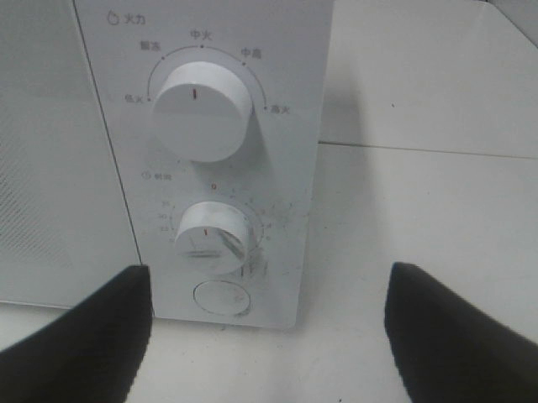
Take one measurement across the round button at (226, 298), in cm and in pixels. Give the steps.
True span ≈ 3.5 cm
Endpoints: (194, 294), (249, 302)
Span in pixels = √((249 - 194)² + (302 - 294)²) = 56 px
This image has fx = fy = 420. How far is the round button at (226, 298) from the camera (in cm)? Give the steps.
Depth = focal length · true span / span in pixels = 420 · 3.5 / 56 = 26.2 cm
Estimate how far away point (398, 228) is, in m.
0.38
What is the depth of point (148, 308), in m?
0.12
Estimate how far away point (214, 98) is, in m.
0.15
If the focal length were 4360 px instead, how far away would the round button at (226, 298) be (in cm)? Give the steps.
Depth = focal length · true span / span in pixels = 4360 · 3.5 / 56 = 272.5 cm
